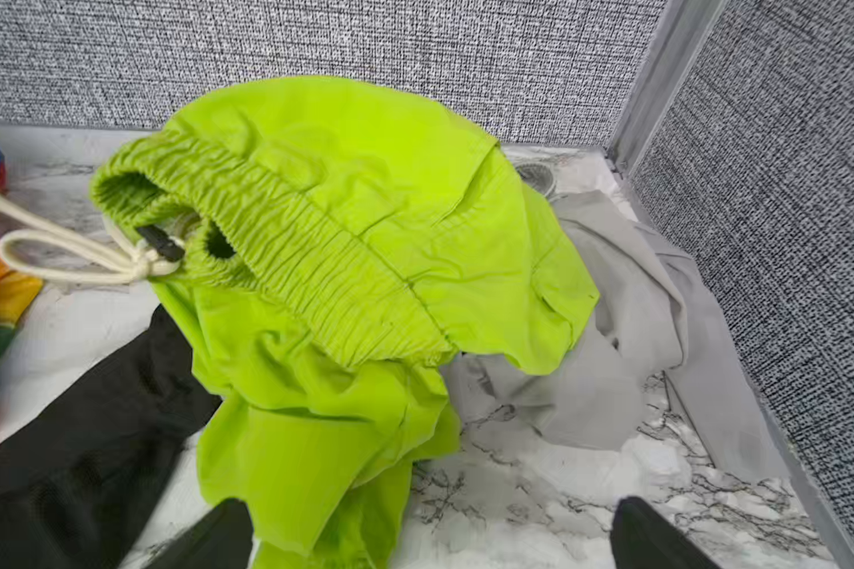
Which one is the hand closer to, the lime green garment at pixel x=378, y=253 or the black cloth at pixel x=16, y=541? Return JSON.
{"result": "lime green garment"}

